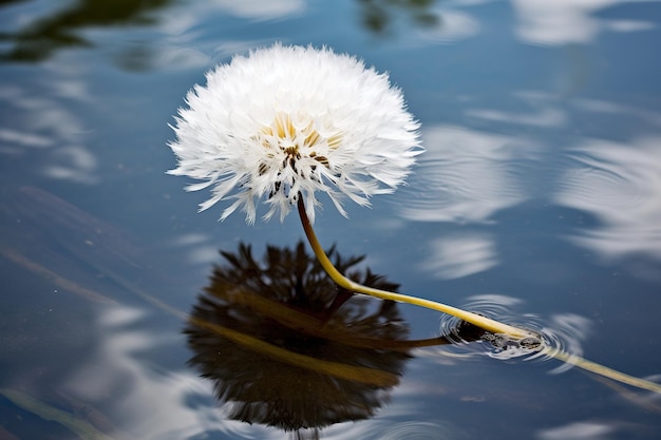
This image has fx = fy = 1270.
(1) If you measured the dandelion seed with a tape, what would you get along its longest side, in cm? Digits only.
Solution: 4.4
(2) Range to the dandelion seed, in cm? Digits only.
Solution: 22.5
